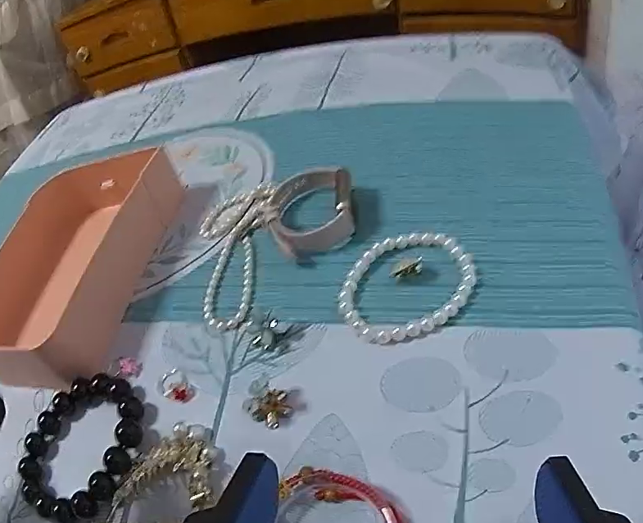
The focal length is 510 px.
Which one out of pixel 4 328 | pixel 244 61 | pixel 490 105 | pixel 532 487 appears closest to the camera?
pixel 532 487

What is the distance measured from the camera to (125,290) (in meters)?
0.32

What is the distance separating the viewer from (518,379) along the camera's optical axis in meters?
0.22

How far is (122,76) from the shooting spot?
4.229 feet

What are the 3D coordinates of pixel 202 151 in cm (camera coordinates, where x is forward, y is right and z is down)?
(45.1, -11.0, -10.2)

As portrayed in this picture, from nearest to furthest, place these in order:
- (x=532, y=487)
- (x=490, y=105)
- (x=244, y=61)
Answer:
(x=532, y=487), (x=490, y=105), (x=244, y=61)

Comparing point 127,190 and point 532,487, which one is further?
point 127,190

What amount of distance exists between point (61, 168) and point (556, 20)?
0.93 metres

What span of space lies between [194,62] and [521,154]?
3.554 feet

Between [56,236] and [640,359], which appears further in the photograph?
[56,236]

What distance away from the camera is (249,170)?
15.92 inches

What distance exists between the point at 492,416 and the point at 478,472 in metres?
0.03

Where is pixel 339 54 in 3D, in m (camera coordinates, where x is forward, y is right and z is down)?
(0.549, 0.014, -0.239)

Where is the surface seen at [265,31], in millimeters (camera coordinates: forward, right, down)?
(1112, -146, -546)

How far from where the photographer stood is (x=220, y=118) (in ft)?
1.61

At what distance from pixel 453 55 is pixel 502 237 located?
29.4cm

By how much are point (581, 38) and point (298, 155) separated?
0.82 meters

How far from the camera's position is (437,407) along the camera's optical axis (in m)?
0.22

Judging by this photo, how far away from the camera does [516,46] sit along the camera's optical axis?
1.641ft

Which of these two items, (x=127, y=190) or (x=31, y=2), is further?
(x=31, y=2)

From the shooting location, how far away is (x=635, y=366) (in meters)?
0.21

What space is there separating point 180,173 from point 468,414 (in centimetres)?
32.5

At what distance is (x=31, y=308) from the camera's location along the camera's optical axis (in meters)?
0.35
